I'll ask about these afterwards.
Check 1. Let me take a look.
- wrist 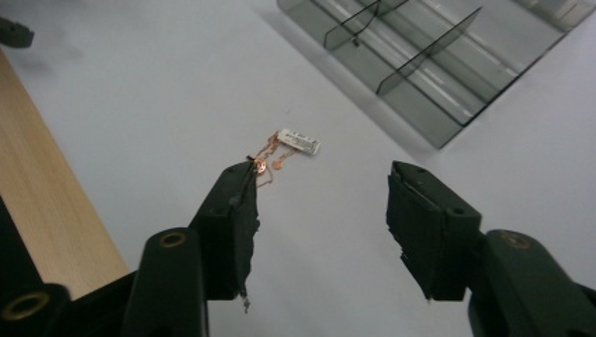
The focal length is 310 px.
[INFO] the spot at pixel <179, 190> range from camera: 8.4 inches
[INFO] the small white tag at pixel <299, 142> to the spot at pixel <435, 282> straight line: 6.4 inches
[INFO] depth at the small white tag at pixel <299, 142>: 8.9 inches
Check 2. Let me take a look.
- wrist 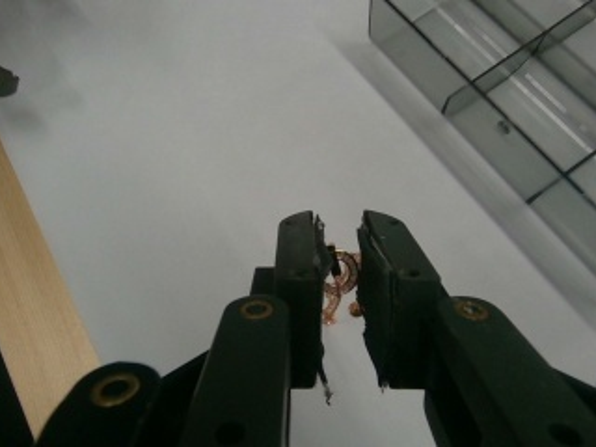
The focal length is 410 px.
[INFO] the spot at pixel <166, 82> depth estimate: 9.4 inches
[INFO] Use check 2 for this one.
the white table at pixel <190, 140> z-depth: 8.9 inches
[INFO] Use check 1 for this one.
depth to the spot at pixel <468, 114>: 9.5 inches
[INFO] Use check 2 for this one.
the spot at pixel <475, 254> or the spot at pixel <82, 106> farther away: The spot at pixel <82, 106>
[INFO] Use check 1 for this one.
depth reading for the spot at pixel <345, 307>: 7.4 inches
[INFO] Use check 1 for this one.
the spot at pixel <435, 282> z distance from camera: 3.0 inches
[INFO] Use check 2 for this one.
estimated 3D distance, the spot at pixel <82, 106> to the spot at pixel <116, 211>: 2.9 inches
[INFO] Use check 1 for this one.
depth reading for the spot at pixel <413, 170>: 3.7 inches
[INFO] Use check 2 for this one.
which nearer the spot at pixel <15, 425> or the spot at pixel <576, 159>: The spot at pixel <576, 159>
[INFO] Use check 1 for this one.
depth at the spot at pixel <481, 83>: 9.8 inches
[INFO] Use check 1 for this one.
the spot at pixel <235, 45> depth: 10.3 inches
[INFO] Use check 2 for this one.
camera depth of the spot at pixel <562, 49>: 8.4 inches
